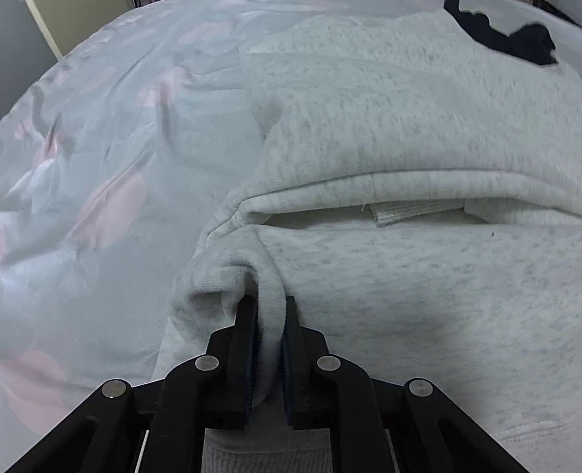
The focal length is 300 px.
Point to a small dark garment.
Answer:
(525, 44)

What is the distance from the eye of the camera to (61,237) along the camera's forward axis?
179 mm

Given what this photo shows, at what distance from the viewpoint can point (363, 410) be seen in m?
0.06

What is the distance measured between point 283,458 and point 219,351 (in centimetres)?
6.1

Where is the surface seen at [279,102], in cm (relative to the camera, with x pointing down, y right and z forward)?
(-6.4, -0.5, 13.4)

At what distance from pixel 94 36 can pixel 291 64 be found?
77.6 cm

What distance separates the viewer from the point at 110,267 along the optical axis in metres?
0.16

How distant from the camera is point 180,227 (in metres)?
0.17

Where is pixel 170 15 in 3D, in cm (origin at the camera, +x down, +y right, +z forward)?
(-45.1, -23.4, 45.6)

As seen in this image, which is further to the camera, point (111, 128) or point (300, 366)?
point (111, 128)

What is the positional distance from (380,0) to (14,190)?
0.58 meters

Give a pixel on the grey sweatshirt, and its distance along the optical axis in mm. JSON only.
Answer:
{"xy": [436, 286], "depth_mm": 114}

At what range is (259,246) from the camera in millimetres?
121

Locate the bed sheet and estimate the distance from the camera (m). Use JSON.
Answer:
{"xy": [68, 198], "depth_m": 0.201}

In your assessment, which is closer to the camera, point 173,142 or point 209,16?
point 173,142

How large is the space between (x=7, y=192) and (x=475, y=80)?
18.70 inches

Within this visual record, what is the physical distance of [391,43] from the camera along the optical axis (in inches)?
7.52

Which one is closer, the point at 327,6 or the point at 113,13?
the point at 327,6

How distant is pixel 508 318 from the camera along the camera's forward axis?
0.10m

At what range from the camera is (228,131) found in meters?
0.21
